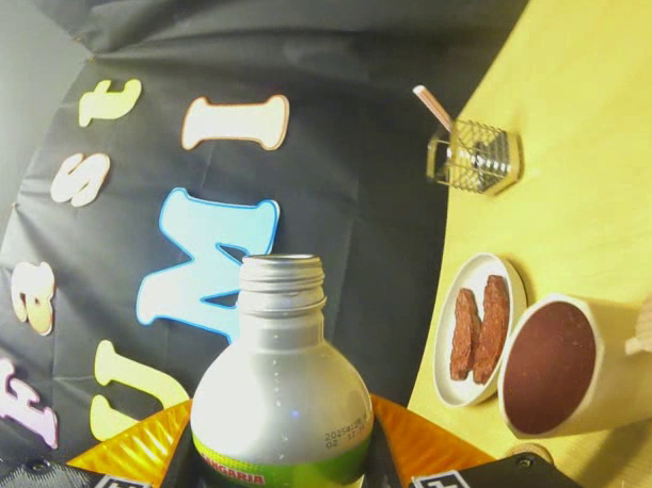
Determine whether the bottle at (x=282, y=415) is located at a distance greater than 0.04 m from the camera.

yes

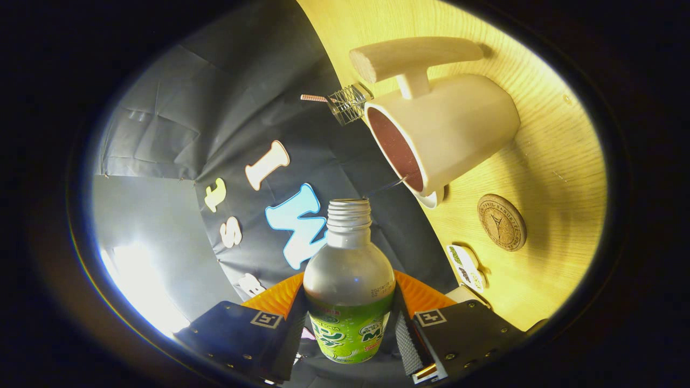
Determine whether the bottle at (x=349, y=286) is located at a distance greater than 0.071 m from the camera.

yes

